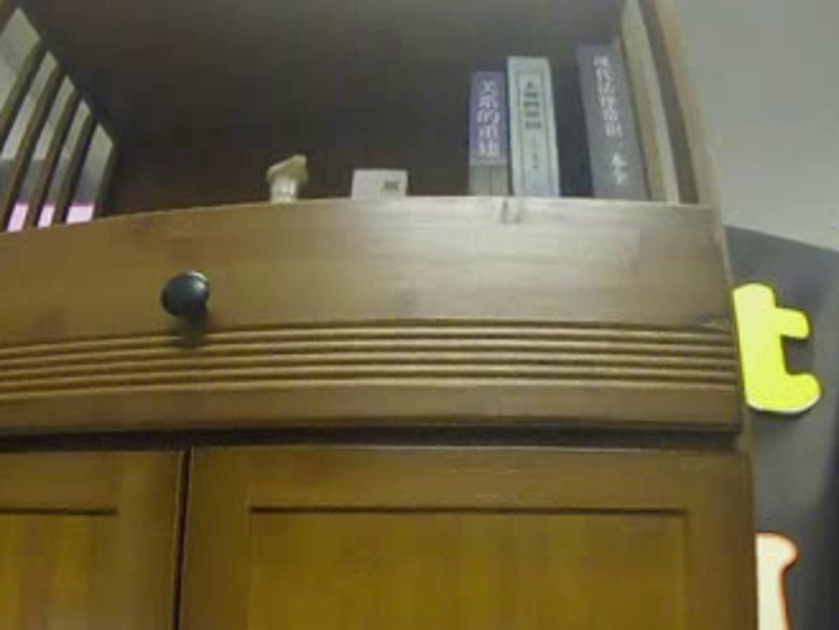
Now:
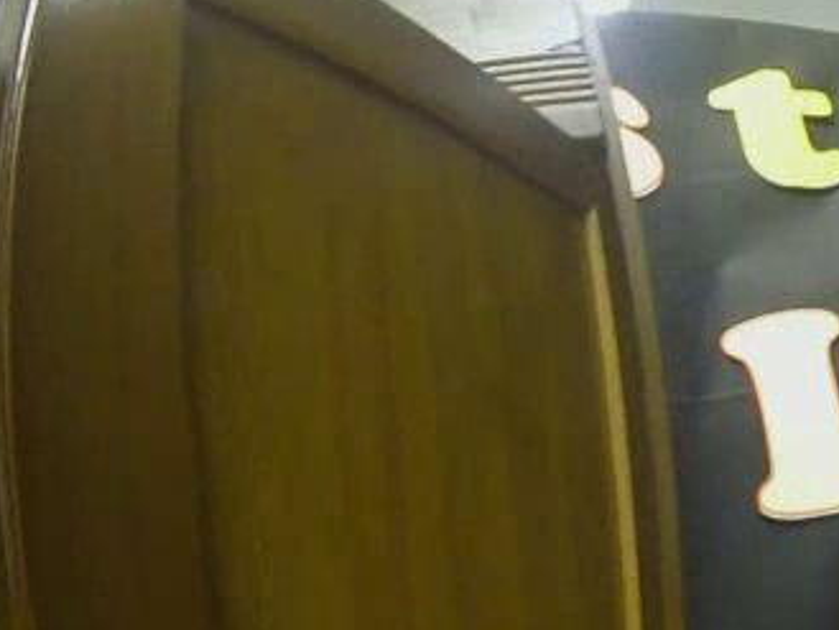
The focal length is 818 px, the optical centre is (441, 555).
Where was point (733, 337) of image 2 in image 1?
hidden
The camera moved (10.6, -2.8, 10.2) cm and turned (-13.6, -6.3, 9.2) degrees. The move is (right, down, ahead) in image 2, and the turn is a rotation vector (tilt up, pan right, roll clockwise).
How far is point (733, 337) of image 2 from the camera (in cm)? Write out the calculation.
Match in image 1: hidden, so can't triangulate
Estimated depth ≈ 99.2 cm
